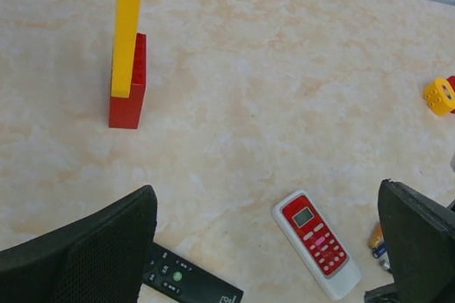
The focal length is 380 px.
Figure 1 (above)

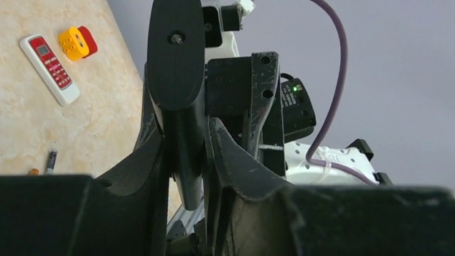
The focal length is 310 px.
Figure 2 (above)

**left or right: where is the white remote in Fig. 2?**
Left

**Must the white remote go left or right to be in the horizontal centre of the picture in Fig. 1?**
Left

